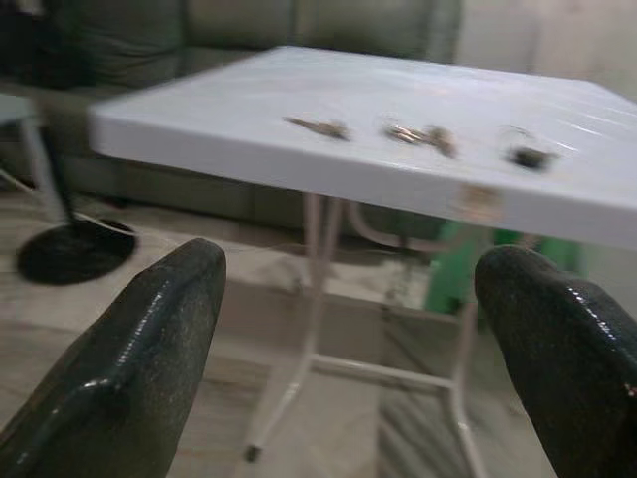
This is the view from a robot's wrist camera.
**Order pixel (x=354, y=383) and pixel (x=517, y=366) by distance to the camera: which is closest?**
pixel (x=517, y=366)

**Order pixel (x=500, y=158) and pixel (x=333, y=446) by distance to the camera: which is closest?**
pixel (x=500, y=158)

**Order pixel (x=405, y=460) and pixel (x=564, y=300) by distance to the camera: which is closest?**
pixel (x=564, y=300)

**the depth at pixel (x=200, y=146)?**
around 37 cm

